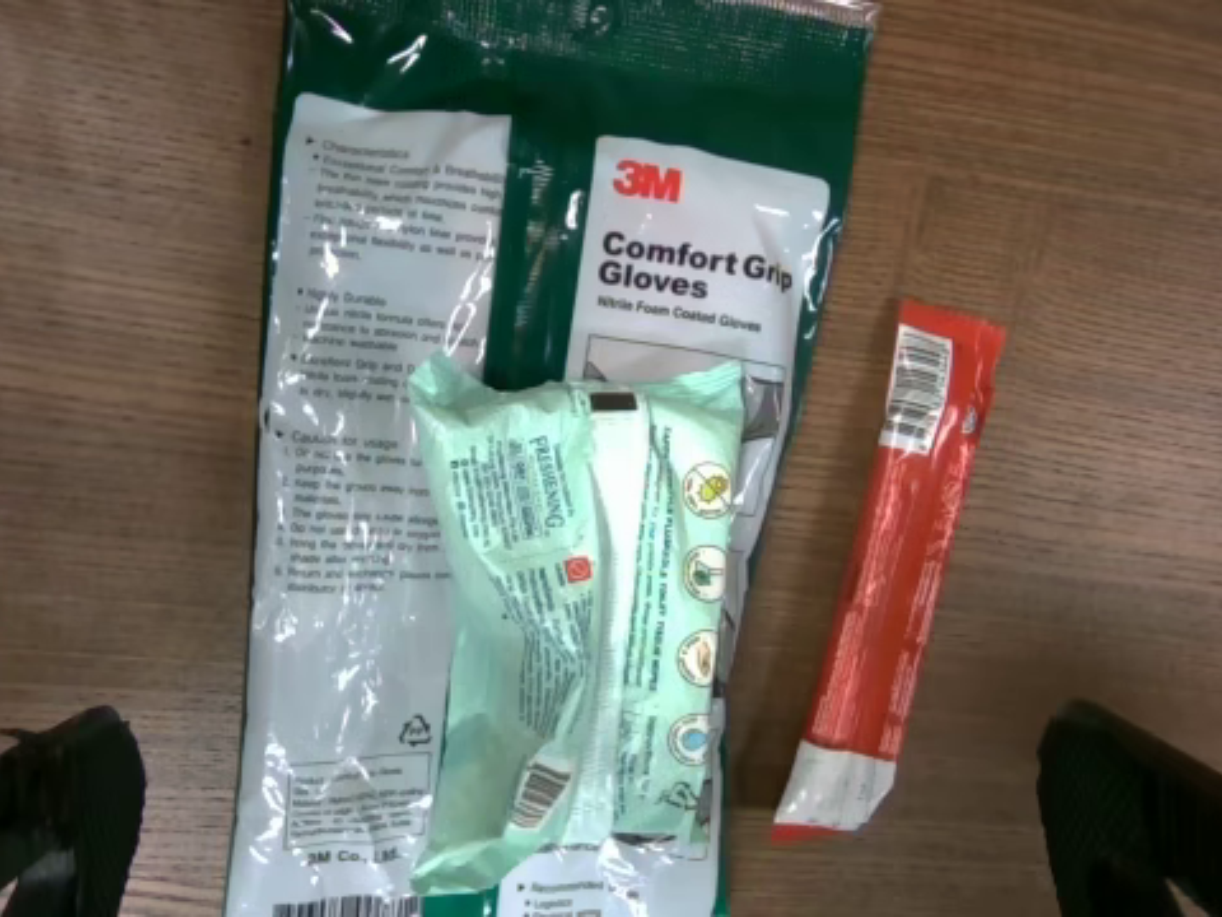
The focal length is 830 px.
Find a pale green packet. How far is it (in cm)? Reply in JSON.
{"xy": [576, 467], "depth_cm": 18.0}
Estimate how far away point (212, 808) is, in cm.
9.0
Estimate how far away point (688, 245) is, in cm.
20.0
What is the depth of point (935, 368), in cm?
22.1
